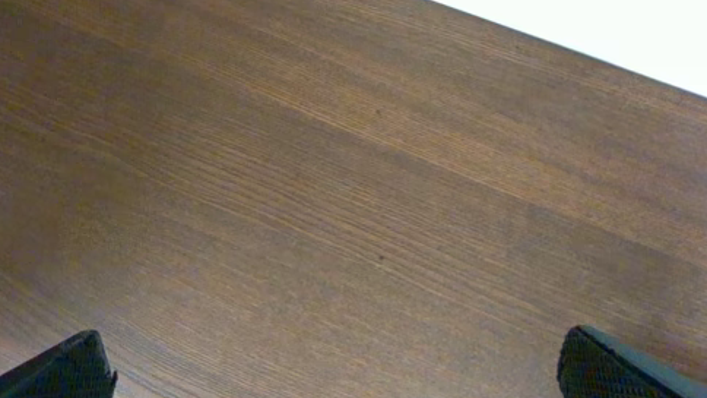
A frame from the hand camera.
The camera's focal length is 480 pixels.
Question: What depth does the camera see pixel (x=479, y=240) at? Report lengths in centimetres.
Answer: 41.0 centimetres

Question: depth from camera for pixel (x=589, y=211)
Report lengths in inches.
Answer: 16.3 inches

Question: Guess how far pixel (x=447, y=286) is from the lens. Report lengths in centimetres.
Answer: 40.4 centimetres

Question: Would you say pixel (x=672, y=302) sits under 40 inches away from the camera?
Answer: yep

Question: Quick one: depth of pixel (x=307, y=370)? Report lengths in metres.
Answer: 0.393 metres

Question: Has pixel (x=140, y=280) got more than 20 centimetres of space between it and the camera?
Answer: yep

